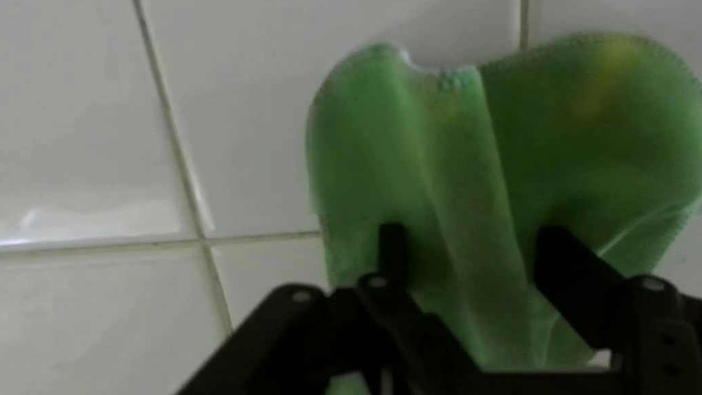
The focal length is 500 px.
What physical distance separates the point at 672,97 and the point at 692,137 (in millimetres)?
14

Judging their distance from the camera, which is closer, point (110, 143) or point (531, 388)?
point (531, 388)

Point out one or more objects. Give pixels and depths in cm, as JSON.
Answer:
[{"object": "cloth", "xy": [598, 123], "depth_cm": 13.9}]

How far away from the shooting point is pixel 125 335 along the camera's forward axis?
20.4 cm

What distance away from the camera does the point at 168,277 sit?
0.624 feet

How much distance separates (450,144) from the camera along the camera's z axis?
0.462ft

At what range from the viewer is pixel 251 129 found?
0.162 metres

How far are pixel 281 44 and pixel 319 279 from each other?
8.3 cm

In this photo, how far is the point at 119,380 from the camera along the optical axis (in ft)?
0.706

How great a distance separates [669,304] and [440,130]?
0.071m

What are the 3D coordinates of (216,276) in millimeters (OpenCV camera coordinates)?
(-49, 29, 188)

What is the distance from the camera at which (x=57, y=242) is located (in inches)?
7.41

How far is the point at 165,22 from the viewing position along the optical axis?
15.1 centimetres

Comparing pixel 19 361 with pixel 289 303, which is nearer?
pixel 289 303

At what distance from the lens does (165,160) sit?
170mm

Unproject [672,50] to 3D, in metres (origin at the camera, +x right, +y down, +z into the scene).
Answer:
(0.092, -0.042, 0.138)

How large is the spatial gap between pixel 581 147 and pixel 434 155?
0.141ft

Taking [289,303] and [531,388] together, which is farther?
[289,303]
